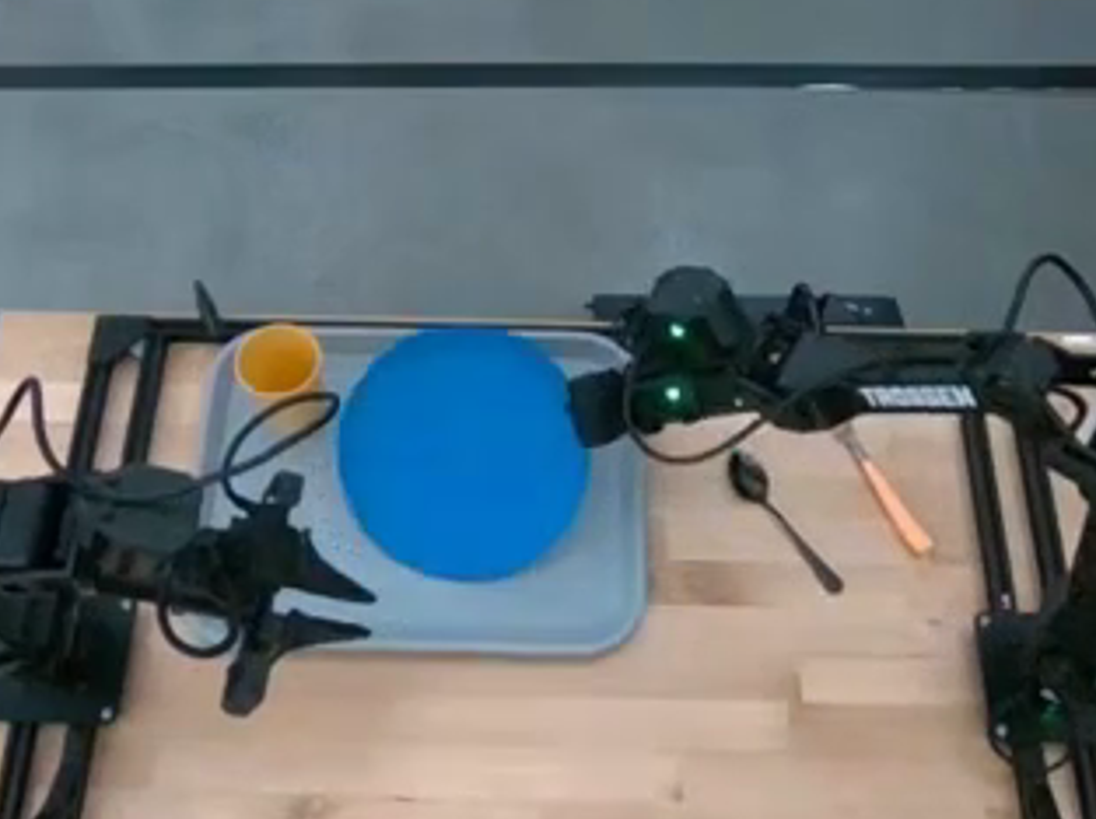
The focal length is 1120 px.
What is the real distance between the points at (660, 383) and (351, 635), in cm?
34.6
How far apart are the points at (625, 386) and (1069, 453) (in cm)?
38.9
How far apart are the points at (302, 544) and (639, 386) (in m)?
0.334
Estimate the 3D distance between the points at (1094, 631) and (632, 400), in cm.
42.3
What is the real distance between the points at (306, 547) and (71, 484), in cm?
16.8
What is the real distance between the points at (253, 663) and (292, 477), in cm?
15.0
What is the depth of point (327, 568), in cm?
84.8
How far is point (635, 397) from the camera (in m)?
0.989
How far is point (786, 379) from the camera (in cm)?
87.3
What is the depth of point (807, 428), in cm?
89.3
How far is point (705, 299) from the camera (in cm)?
87.4
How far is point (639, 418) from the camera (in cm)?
100.8
